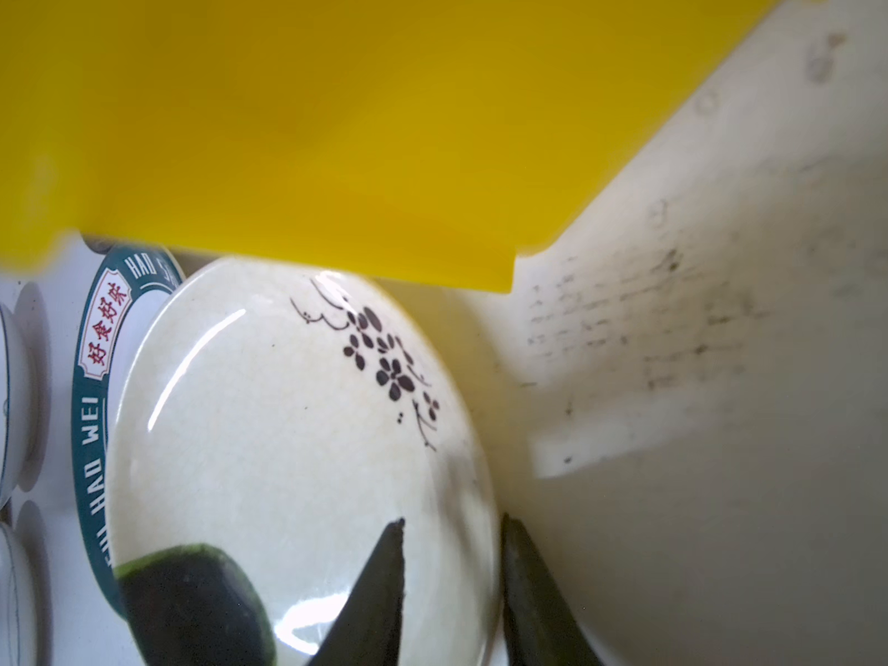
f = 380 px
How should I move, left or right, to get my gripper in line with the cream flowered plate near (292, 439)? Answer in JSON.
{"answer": "left"}
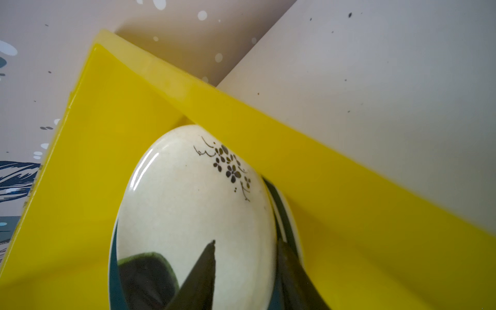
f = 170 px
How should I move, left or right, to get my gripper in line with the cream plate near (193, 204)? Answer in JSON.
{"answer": "left"}
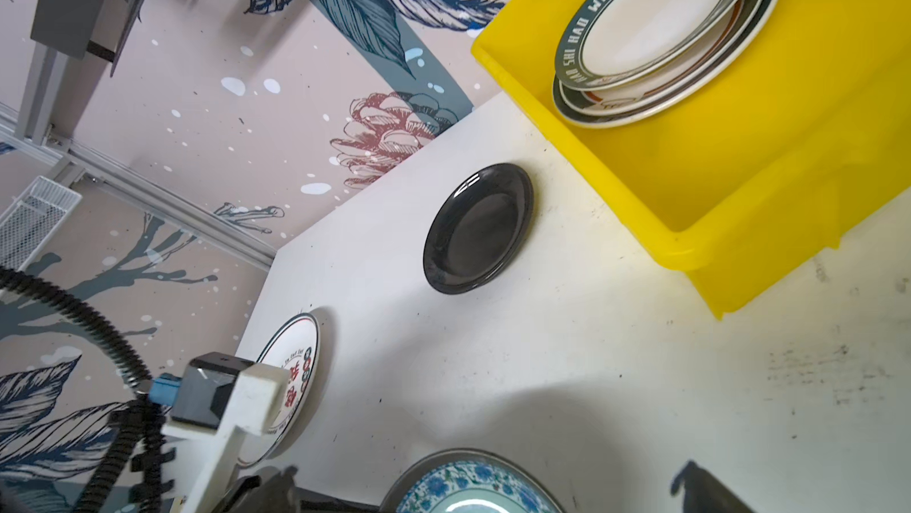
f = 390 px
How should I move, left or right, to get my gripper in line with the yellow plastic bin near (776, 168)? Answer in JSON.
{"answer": "right"}
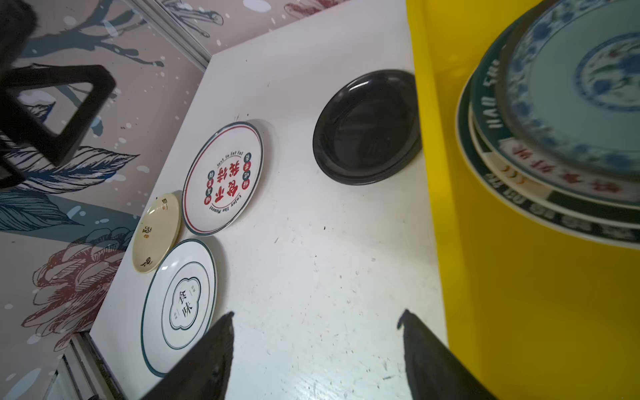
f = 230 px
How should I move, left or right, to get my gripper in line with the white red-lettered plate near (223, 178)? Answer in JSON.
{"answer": "left"}
